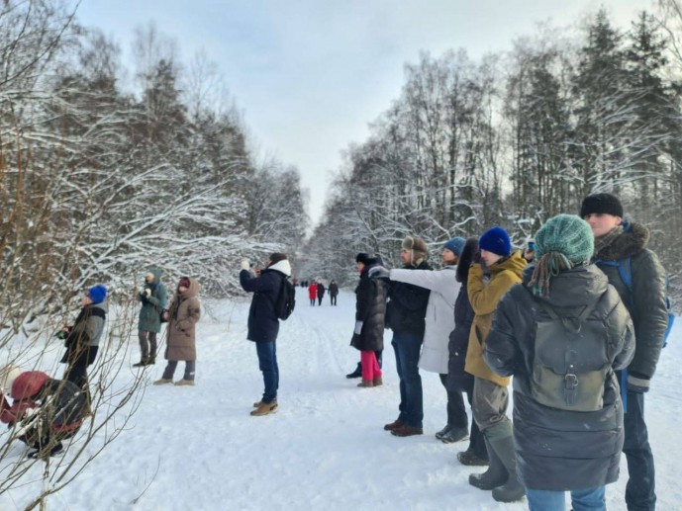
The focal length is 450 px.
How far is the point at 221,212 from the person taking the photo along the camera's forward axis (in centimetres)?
1252

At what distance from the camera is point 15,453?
13.1 ft

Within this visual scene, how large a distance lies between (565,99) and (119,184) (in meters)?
16.4

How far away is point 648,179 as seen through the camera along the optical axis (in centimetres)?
1691

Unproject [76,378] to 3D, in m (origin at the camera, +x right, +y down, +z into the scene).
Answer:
(-2.80, 1.30, 4.79)

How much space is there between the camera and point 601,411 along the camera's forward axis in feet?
6.35

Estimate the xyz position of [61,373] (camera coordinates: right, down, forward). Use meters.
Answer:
(-3.66, 1.55, 5.93)

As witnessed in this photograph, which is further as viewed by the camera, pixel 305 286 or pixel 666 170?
pixel 305 286

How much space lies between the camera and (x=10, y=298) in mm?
1908

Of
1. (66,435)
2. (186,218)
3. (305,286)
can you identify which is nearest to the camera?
(66,435)

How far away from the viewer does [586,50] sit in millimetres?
17521

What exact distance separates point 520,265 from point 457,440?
1.91m

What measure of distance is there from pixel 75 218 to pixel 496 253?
8471mm

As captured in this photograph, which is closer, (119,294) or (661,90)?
(119,294)

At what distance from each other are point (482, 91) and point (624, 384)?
891 inches

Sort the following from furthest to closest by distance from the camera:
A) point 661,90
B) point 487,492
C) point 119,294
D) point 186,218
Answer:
point 661,90 > point 186,218 > point 119,294 > point 487,492

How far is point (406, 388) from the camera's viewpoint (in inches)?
167

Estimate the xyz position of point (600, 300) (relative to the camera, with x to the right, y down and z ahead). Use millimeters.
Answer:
(1099, 193, 1912)

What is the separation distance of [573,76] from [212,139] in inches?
558

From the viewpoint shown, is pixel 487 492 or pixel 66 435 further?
pixel 66 435

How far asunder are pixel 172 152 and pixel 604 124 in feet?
48.5

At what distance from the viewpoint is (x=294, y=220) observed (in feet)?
113

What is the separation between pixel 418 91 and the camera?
24.3m
